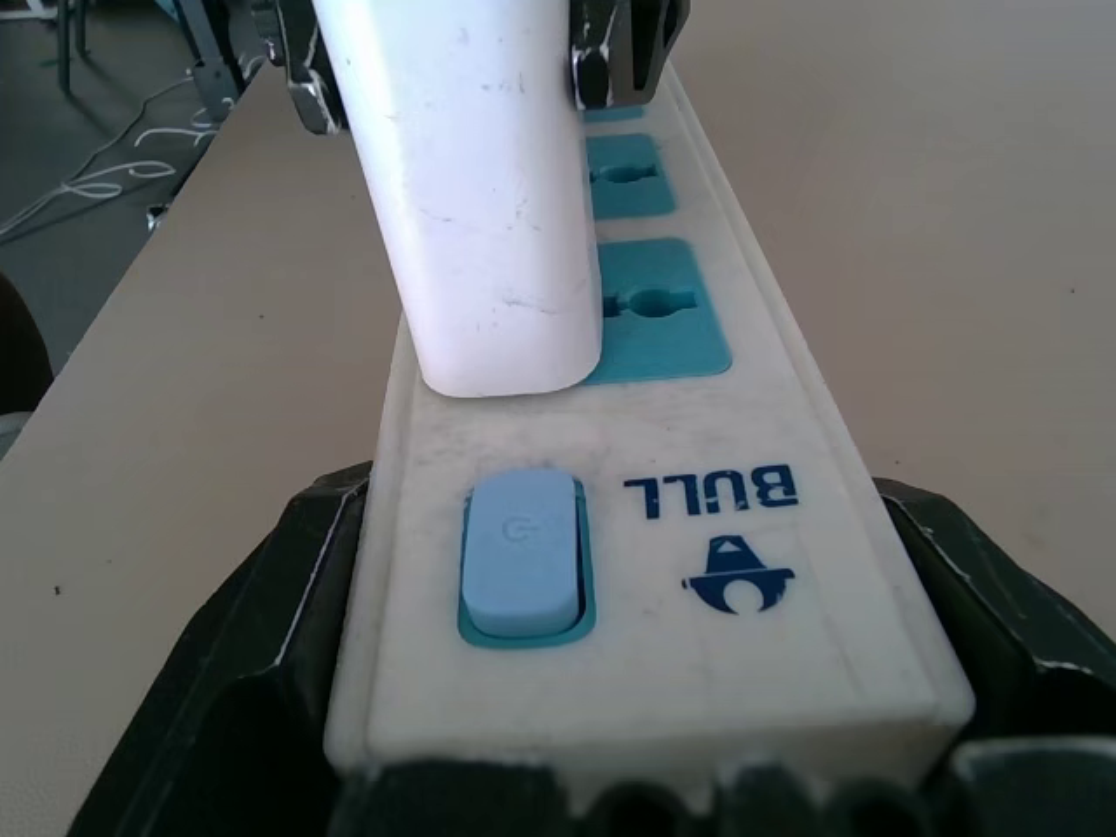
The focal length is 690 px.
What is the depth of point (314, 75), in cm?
6.6
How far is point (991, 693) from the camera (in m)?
0.06
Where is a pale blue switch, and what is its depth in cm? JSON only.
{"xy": [520, 592], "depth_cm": 6.5}
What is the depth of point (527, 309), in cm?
7.8
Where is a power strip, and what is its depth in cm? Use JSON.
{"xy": [707, 452], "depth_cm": 7.9}
